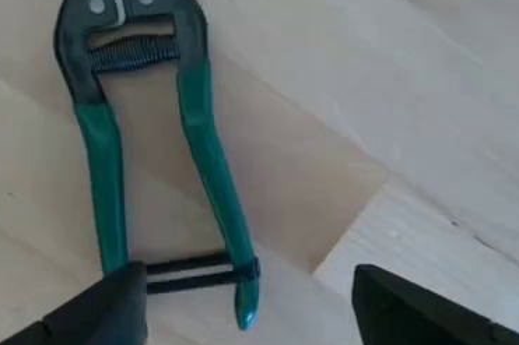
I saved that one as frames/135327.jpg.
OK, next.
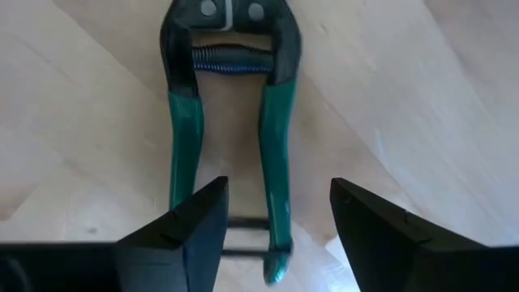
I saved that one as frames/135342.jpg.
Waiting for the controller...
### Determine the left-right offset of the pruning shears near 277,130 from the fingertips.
4 mm to the left

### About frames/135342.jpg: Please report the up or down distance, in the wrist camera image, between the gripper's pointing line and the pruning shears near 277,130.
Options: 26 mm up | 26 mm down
26 mm up

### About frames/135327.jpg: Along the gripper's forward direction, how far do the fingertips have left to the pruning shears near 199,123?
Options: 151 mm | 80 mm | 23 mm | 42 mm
42 mm

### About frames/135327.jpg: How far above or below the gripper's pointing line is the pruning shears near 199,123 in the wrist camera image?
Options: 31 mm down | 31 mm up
31 mm up

